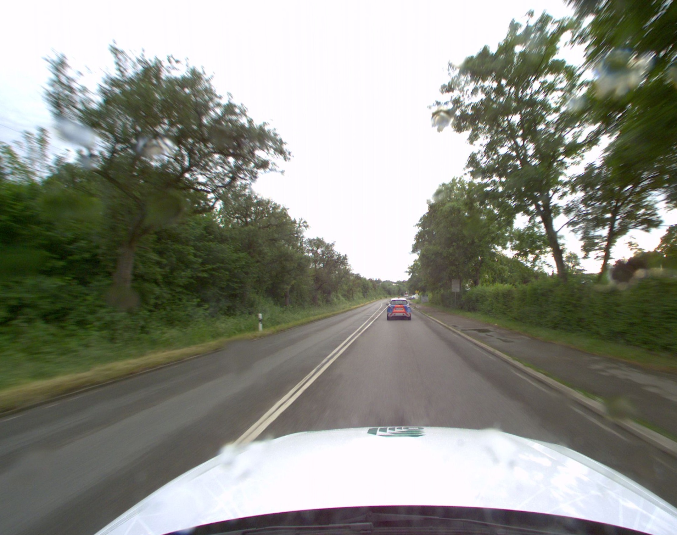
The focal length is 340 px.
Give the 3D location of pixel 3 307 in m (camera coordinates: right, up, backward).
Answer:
(-9.09, -1.18, -11.01)

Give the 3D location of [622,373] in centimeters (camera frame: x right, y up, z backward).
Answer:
(500, -183, -522)

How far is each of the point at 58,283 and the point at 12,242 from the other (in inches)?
163

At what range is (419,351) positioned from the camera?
9.03 metres

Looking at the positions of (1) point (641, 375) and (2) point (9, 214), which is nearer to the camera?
(1) point (641, 375)

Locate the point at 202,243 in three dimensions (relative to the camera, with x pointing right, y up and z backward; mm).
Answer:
(-7080, 1201, -19980)

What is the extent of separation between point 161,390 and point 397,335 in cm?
826

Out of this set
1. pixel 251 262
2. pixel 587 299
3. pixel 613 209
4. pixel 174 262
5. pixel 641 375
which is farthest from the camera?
pixel 251 262

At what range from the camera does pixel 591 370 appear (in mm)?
5637

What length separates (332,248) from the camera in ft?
150

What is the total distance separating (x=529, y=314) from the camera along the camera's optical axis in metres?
15.0

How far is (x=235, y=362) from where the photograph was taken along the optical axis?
29.6 feet

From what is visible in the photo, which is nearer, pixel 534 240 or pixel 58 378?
pixel 58 378

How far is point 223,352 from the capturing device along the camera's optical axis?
11236 mm

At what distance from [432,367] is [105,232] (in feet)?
42.2

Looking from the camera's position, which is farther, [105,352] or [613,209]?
[613,209]

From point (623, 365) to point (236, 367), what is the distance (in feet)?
26.5

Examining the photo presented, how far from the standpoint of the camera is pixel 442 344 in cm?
1027

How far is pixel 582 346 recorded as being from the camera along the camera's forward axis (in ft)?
26.2

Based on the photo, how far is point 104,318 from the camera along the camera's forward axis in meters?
12.6

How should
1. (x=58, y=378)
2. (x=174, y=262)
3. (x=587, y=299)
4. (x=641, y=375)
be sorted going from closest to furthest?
(x=641, y=375), (x=58, y=378), (x=587, y=299), (x=174, y=262)

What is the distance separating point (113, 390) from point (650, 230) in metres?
16.6

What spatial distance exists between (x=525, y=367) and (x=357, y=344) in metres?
5.32
